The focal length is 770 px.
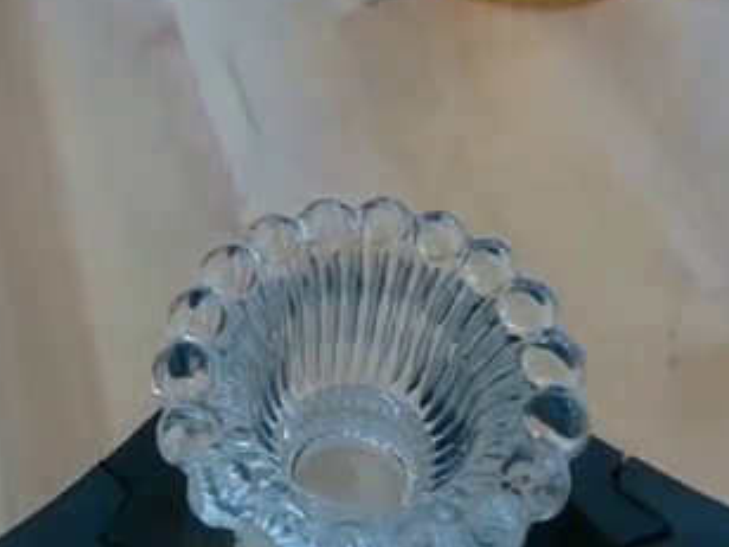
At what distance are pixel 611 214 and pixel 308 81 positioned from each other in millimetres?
91

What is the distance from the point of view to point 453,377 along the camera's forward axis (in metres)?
0.086

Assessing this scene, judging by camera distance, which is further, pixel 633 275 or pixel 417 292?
pixel 633 275

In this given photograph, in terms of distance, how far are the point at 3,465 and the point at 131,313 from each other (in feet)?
0.147

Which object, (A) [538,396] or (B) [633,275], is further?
(B) [633,275]

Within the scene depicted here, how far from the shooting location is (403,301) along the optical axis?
0.284 ft

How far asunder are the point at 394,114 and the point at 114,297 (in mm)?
89

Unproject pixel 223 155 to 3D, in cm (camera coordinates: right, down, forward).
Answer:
(-3.9, -3.2, 20.9)

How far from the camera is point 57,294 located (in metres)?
0.187

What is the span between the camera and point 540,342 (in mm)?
76

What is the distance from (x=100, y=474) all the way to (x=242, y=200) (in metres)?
0.136

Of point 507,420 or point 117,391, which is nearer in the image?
point 507,420

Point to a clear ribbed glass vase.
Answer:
(353, 408)

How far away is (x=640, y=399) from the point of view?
0.543ft

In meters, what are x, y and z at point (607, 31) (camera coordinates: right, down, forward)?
(0.067, -0.067, 0.224)

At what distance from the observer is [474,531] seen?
0.071m

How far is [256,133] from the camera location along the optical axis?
21.3cm

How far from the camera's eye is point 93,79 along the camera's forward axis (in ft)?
0.753
